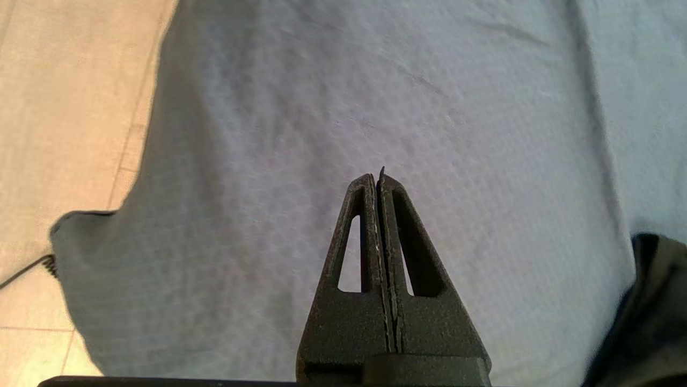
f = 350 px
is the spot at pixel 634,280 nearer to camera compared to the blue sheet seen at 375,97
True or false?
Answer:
false
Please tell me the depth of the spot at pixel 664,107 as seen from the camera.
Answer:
13.7 in
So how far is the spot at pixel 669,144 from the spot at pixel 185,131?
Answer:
17.7 in
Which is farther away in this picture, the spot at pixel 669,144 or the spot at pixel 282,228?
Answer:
the spot at pixel 669,144
